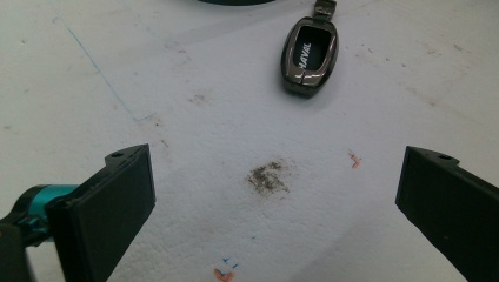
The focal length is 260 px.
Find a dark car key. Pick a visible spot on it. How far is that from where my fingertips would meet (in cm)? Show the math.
Where the fingertips would meet: at (271, 158), depth: about 11.4 cm
Dark car key: at (311, 46), depth: about 20.4 cm
Forward = object depth - fingertip depth = 20.4 - 11.4 = 9.0 cm
Right of the fingertips: about 4.0 cm
Down from the fingertips: about -8.3 cm
Straight-line distance = sqrt(forward^2 + right^2 + down^2) = sqrt(9.0^2 + 4.0^2 + (-8.3)^2) = 12.9 cm
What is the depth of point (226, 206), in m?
0.135
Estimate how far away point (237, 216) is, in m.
0.132
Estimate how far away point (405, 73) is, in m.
0.214
